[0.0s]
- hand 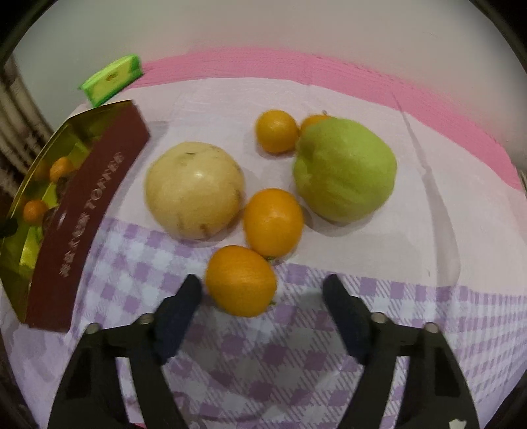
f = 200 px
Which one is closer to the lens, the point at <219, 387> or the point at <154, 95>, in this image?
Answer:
point at <219, 387>
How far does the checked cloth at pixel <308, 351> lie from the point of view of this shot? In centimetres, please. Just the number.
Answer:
10.0
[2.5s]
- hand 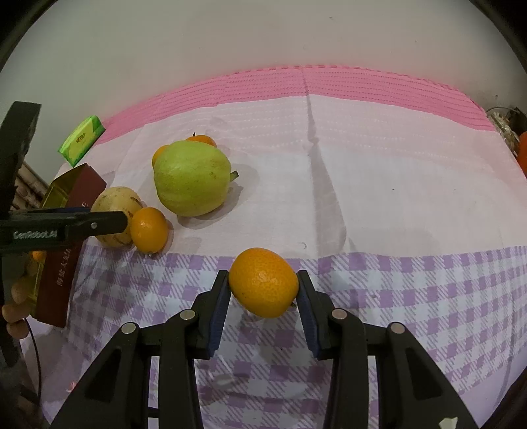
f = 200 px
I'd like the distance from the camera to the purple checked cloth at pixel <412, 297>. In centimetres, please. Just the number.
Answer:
11.2
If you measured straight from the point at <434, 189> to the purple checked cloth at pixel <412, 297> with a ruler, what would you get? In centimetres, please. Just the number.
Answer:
11.6
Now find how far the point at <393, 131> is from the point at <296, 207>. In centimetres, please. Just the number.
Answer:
17.1
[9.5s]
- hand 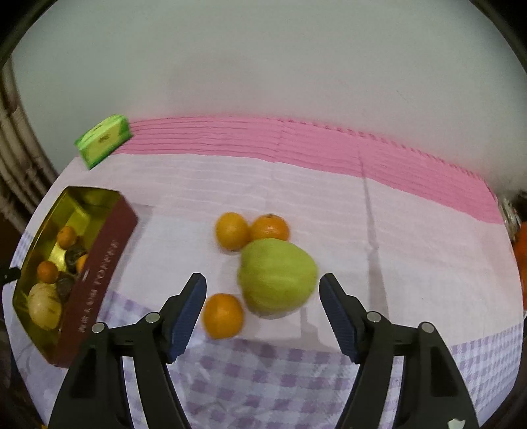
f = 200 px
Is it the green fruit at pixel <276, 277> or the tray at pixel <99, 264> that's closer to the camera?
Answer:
green fruit
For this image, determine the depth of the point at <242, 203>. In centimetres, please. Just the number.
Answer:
25.1
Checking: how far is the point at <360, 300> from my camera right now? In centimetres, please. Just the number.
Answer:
17.9
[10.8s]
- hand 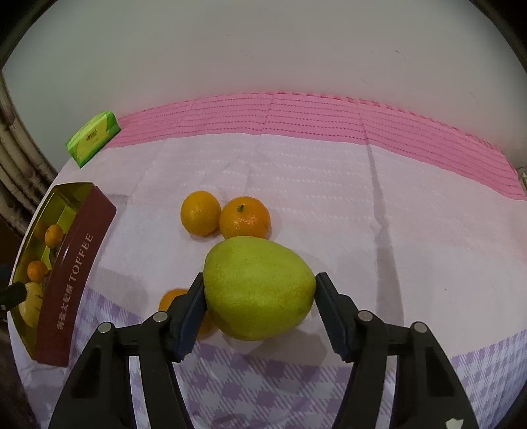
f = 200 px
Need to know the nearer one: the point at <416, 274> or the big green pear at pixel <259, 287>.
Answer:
big green pear at pixel <259, 287>
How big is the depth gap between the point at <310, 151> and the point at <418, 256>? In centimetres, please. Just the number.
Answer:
8.3
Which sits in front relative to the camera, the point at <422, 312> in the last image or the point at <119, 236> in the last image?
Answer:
point at <422, 312> in the last image
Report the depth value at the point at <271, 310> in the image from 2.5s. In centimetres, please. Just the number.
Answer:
9.4
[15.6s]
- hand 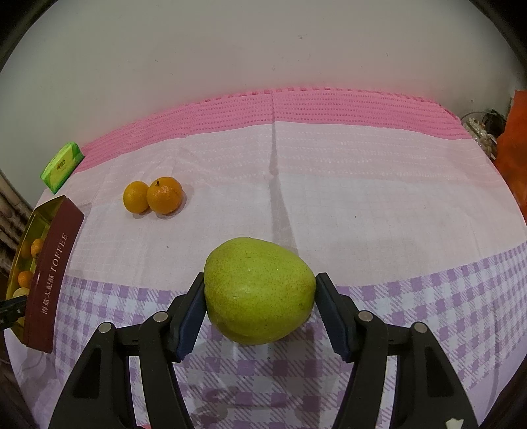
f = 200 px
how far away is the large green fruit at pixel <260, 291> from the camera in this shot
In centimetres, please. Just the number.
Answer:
9.0
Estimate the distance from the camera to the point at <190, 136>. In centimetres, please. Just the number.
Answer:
28.9
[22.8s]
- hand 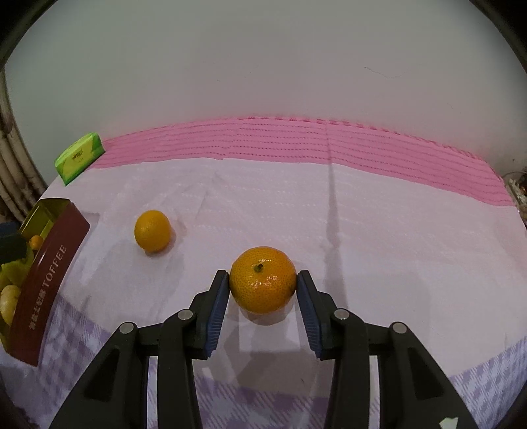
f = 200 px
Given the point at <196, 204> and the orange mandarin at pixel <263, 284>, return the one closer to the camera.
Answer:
orange mandarin at pixel <263, 284>
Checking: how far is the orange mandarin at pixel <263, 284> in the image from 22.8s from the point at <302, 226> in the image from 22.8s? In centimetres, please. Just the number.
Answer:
9.1
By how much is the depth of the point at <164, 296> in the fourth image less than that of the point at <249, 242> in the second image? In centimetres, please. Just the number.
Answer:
3.7
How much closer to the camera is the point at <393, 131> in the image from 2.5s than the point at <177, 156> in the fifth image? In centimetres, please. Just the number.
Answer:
6.9
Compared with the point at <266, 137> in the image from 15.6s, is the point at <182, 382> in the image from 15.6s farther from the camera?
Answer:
No.
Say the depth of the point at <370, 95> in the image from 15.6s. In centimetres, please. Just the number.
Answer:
31.5
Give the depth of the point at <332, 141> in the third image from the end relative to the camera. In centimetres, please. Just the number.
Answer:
23.0
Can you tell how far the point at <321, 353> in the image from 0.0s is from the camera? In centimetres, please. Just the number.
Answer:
9.9
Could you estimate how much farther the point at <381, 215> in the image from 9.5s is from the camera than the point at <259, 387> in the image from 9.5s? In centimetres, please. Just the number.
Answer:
10.4
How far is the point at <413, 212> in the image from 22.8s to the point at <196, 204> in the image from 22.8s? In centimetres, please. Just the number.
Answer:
24.2
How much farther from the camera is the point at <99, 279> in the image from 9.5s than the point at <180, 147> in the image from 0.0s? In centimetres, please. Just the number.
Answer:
6.0
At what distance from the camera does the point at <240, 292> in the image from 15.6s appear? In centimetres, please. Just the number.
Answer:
8.9
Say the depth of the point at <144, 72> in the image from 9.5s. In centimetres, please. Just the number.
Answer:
30.1
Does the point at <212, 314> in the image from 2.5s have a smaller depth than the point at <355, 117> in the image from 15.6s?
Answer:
Yes.
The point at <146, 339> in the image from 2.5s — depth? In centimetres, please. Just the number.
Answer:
6.3
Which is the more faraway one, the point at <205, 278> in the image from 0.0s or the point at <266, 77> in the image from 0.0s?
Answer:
point at <266, 77> in the image from 0.0s
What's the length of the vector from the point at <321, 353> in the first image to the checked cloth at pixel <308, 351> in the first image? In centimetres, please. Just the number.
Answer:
0.9
